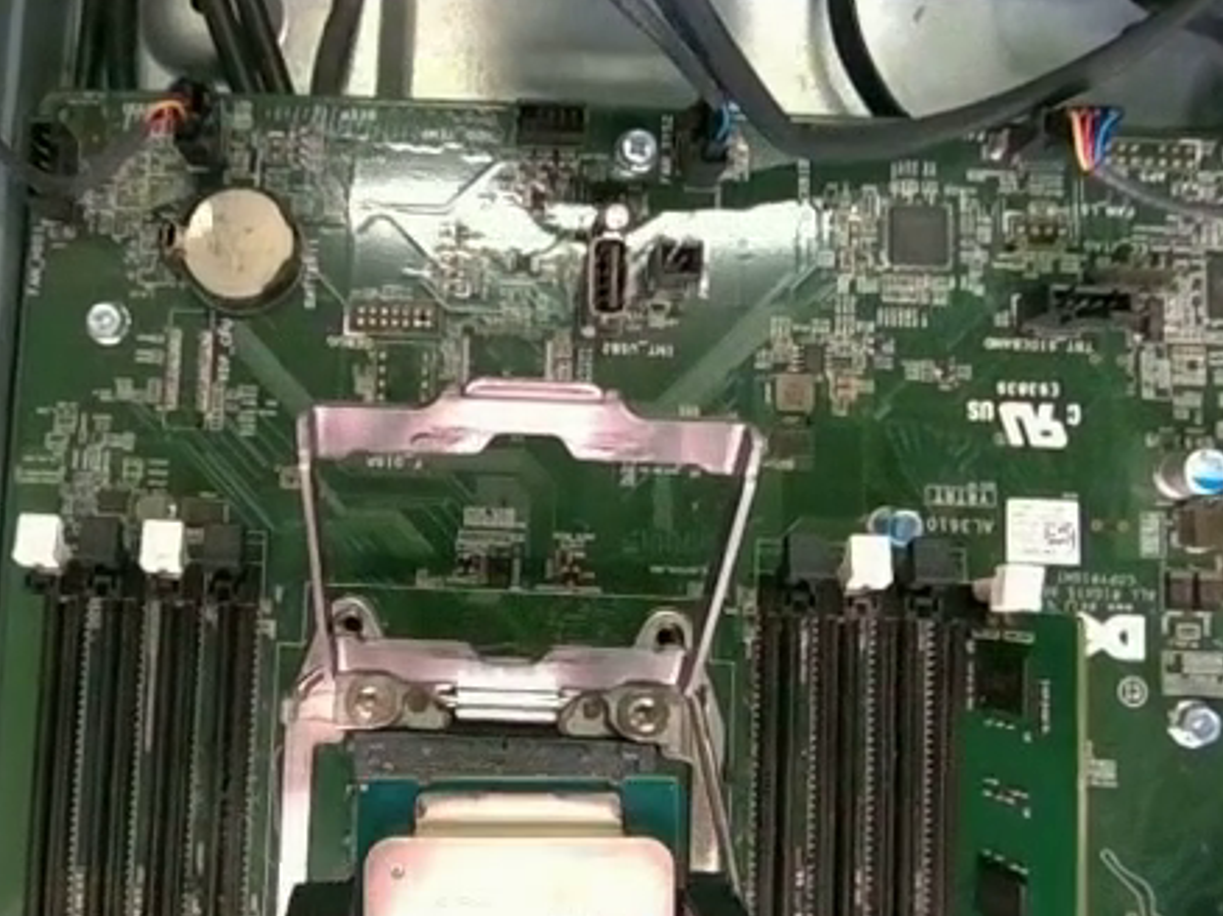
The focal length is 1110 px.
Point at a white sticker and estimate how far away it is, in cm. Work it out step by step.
Position in the image: (1037, 523)
Edges: (1006, 533), (1079, 533)
Size in pixels = 1079 − 1006 = 73 px
Real size ≈ 1.3 cm
Distance = focal length × real size ÷ size in pixels = 1110 × 1.3 ÷ 73 = 19.8 cm
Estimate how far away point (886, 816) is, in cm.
18.7
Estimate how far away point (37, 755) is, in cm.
19.0
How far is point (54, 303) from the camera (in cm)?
20.1
